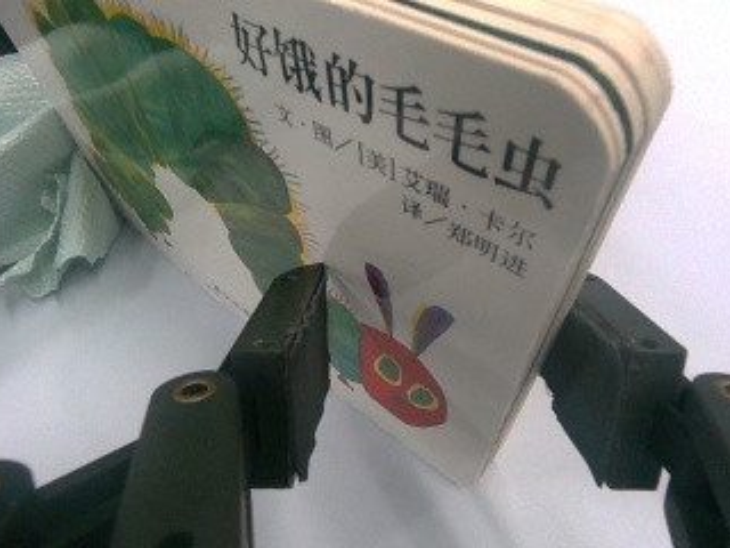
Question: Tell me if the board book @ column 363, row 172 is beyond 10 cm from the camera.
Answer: no

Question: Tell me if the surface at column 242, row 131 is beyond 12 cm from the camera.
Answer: no

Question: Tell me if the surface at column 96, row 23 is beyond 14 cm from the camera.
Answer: no

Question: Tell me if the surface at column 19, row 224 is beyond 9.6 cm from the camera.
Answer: yes

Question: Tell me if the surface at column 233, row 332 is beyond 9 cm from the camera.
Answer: yes

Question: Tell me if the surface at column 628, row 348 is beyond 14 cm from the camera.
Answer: no

